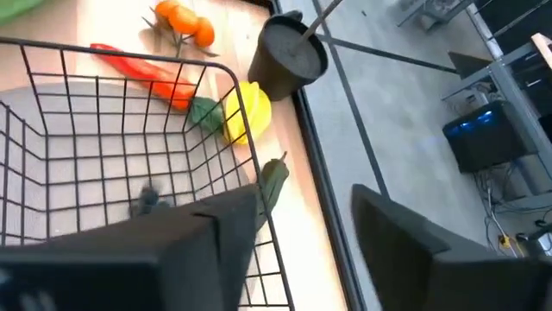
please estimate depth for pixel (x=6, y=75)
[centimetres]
32
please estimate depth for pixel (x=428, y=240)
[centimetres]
6
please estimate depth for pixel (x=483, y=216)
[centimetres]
219
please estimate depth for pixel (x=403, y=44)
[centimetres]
267
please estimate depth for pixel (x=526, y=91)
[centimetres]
207
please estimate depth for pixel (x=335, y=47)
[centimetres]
213
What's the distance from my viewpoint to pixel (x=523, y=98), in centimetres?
206
